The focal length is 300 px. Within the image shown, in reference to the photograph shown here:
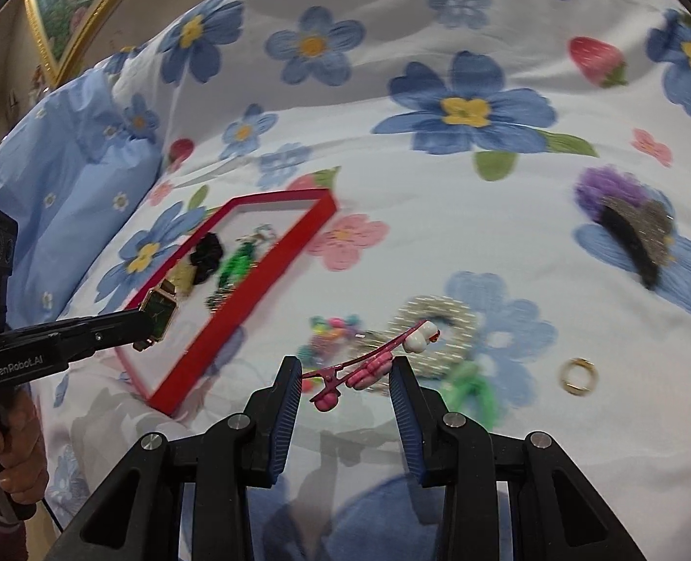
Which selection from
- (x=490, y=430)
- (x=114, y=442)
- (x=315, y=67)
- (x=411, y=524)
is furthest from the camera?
(x=315, y=67)

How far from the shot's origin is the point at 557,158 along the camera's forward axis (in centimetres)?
26.5

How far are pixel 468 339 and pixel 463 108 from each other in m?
0.384

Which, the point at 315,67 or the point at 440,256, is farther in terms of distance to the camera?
the point at 315,67

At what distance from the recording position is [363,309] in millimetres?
225

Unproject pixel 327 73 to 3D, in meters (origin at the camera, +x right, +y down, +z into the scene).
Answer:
(-0.031, -0.369, 0.442)

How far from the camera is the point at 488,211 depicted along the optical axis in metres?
0.250

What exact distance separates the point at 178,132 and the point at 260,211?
1.513 ft

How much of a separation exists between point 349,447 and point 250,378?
0.318 ft

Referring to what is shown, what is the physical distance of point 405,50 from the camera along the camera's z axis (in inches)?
15.32

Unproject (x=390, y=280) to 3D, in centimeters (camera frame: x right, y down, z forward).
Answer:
(3.5, 0.0, 23.7)

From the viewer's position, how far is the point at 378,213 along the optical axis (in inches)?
11.93

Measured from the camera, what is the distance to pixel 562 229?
0.207m

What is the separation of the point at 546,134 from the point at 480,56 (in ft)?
0.603

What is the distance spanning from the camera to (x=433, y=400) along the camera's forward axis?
8.9 cm

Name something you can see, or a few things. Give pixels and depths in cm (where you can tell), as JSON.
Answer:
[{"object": "green hair tie", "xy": [473, 391]}, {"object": "pearl bracelet", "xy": [439, 338]}, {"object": "gold ring", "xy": [579, 377]}, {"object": "slim pink hair clip", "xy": [366, 364], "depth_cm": 11.7}]

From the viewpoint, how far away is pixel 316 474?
0.445ft

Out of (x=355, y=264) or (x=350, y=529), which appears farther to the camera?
(x=355, y=264)
